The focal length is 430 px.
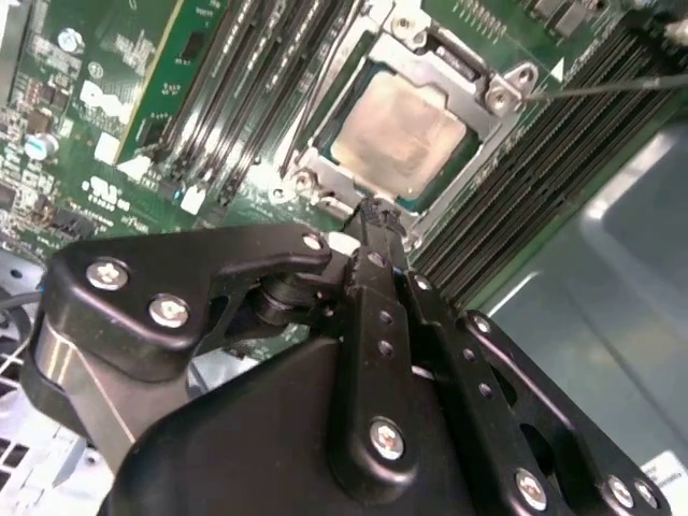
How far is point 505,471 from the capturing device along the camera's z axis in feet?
0.22

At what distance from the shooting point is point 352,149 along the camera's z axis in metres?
0.17

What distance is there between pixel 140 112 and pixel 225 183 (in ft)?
0.16

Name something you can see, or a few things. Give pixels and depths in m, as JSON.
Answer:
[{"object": "cpu cover", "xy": [450, 67], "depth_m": 0.156}]

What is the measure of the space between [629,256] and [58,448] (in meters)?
0.27

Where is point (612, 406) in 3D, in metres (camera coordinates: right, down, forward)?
(0.091, 0.051, 0.142)

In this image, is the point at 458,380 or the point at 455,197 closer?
the point at 458,380

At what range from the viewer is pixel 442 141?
0.554 ft

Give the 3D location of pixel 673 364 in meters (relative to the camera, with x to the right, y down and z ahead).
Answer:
(0.104, 0.034, 0.132)

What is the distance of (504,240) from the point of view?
200mm

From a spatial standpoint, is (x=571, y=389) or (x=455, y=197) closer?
(x=571, y=389)

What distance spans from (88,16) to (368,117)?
0.11 metres

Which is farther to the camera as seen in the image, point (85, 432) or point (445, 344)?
point (445, 344)

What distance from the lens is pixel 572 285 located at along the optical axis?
180 mm

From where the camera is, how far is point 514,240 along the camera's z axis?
0.20m

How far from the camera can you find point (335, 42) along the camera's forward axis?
155mm

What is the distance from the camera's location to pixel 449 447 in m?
0.08

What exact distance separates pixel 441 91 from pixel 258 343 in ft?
0.51
